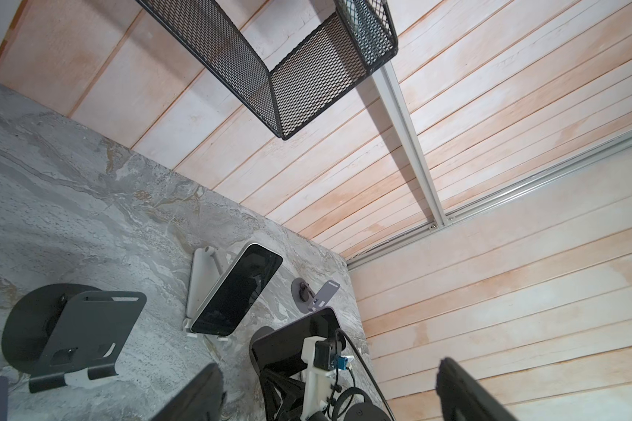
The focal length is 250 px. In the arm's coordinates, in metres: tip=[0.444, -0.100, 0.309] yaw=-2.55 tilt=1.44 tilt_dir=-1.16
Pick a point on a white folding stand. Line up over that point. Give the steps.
White folding stand: pixel (211, 264)
Going straight down, the gripper lands: below the picture
Offset right in the picture ≈ 0.057 m
Offset up in the picture ≈ 0.254 m
Picture right, in the arm's axes = (cos(yaw), sin(yaw)) = (cos(-2.55), sin(-2.55)) = (-0.830, -0.558)
Picture up, in the arm's axes = (-sin(yaw), cos(yaw)) = (0.558, -0.830)
Move = offset right * picture right + offset up * picture up = 0.057 * (-0.830, -0.558) + 0.254 * (0.558, -0.830) = (0.094, -0.243) m
Goal = tip + move = (0.444, -0.100) + (0.094, -0.243) = (0.538, -0.343) m
Length of the move = sqrt(0.094^2 + (-0.243)^2) = 0.261 m
Already lined up (within 0.02 m)? 0.261 >= 0.02, so no
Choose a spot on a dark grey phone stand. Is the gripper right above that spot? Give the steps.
Dark grey phone stand: pixel (69, 323)
Going straight down, the gripper lands: below the picture
Offset right in the picture ≈ -0.052 m
Offset up in the picture ≈ 0.077 m
Picture right, in the arm's axes = (cos(yaw), sin(yaw)) = (cos(-2.55), sin(-2.55)) = (-0.830, -0.558)
Picture up, in the arm's axes = (-sin(yaw), cos(yaw)) = (0.558, -0.830)
Move = offset right * picture right + offset up * picture up = -0.052 * (-0.830, -0.558) + 0.077 * (0.558, -0.830) = (0.086, -0.035) m
Goal = tip + move = (0.444, -0.100) + (0.086, -0.035) = (0.530, -0.135) m
Length of the move = sqrt(0.086^2 + (-0.035)^2) = 0.093 m
Lined up (within 0.02 m)? 0.093 >= 0.02, so no
